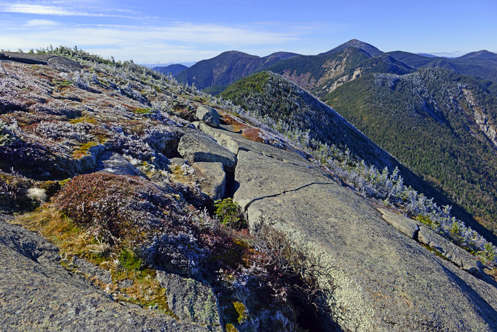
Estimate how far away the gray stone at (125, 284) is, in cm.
559.8
